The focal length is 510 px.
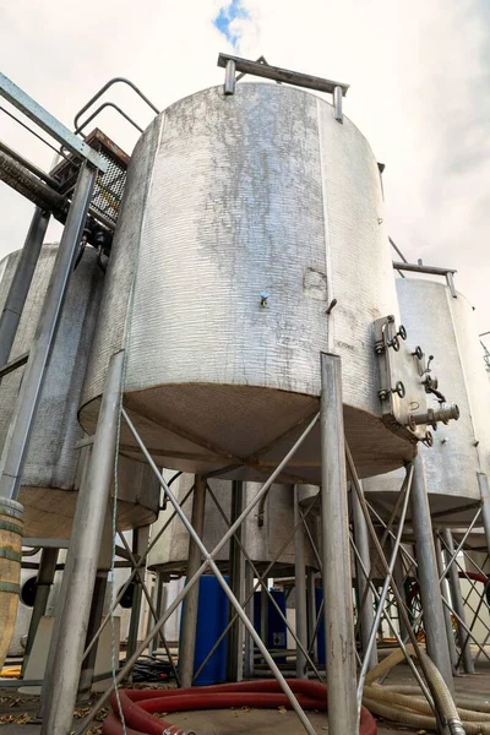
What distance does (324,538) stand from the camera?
415 cm

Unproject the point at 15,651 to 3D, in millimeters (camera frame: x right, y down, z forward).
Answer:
(-7204, 8895, 16000)

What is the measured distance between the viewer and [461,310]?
10172 millimetres

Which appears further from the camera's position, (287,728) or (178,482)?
(178,482)

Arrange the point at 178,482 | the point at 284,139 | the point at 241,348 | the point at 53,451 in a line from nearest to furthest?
1. the point at 241,348
2. the point at 284,139
3. the point at 53,451
4. the point at 178,482

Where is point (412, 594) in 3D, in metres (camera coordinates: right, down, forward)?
(5.34, 7.26, 16.30)

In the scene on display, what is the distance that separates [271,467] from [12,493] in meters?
3.16

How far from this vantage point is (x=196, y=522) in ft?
23.0

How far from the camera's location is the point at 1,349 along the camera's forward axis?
6727mm

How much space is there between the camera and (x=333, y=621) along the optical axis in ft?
12.7

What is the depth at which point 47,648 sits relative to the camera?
7.53 m

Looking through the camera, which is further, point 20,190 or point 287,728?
point 20,190

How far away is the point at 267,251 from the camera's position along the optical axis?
5.02 m

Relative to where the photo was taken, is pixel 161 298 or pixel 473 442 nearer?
pixel 161 298

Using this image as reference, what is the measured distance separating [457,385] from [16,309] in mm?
7487

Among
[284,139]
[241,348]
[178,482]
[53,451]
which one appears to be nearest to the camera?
[241,348]

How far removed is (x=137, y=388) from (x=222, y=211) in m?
2.01

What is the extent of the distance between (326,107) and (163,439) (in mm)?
4452

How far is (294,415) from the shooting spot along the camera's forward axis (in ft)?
16.5

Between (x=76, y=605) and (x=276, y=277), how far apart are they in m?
3.32

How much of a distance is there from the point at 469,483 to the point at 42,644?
7.31m

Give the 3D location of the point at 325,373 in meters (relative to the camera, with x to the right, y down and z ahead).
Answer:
(0.72, 0.05, 4.60)

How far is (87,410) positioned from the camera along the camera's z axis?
5.52 meters
